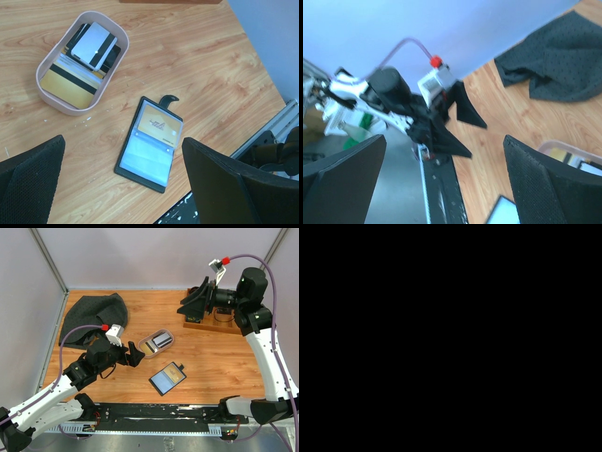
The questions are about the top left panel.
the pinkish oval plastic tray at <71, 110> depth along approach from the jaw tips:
117 millimetres
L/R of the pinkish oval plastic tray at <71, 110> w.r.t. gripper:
Left
